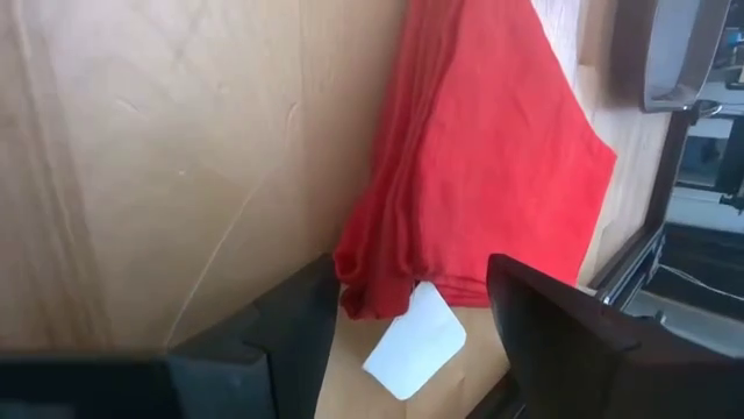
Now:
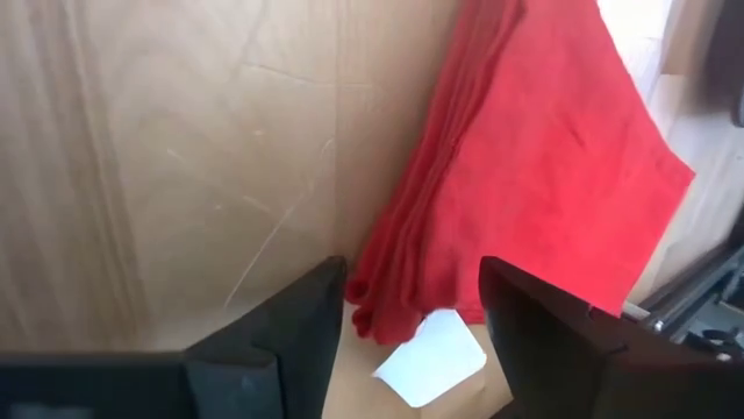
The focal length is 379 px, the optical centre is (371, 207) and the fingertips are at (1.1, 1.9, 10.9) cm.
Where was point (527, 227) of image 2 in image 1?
[490, 202]
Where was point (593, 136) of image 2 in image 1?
[534, 116]
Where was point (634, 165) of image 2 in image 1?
[569, 146]
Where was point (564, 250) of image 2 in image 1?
[522, 226]
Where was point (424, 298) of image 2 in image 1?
[420, 261]
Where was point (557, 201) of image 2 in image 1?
[511, 179]
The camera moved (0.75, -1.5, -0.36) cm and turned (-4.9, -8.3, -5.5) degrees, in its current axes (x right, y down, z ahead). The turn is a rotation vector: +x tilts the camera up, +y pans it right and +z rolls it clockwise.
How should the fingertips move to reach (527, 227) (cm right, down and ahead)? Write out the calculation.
Same point in image 1: (490, 202)
Lens distortion: small
Corrected for the turn = (490, 202) rotated by (4.9, 8.3, 5.5) degrees = (556, 183)
Shift in y = 183 - 227 = -44 px
Pixels from centre = 183 - 207 = -24 px
Depth = (focal length * move down - pixels from centre * move ahead) / shift = (379 * (-1.5) - (-24) * (-0.36)) / (-44) = (-568.5 - 8.64) / (-44) = -577.14 / (-44) = 13.1 cm
Right of the camera = (x - centre x) * depth / focal length = (527 - 371) * 13.1 / 379 = 5.4 cm
Down from the camera = (y - centre y) * depth / focal length = (227 - 207) * 13.1 / 379 = 0.7 cm
From the fingertips = (right, down, depth) - fingertips = (5.4, 0.7, 13.1) - (1.1, 1.9, 10.9) = (4.3, -1.2, 2.2) cm
Is that point where the fingertips would close? no
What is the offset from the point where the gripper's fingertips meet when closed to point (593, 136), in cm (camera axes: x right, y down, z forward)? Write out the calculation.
Same point in image 1: (534, 116)
Lens distortion: small
Corrected for the turn = (534, 116) rotated by (4.9, 8.3, 5.5) degrees = (620, 93)
Shift in y = 93 - 136 = -43 px
Pixels from centre = 93 - 207 = -114 px
Depth = (focal length * move down - pixels from centre * move ahead) / shift = (379 * (-1.5) - (-114) * (-0.36)) / (-43) = (-568.5 - 41.04) / (-43) = -609.54 / (-43) = 14.2 cm
Right of the camera = (x - centre x) * depth / focal length = (593 - 371) * 14.2 / 379 = 8.3 cm
Down from the camera = (y - centre y) * depth / focal length = (136 - 207) * 14.2 / 379 = -2.7 cm
From the fingertips = (right, down, depth) - fingertips = (8.3, -2.7, 14.2) - (1.1, 1.9, 10.9) = (7.2, -4.6, 3.3) cm
Is that point where the fingertips would close? no
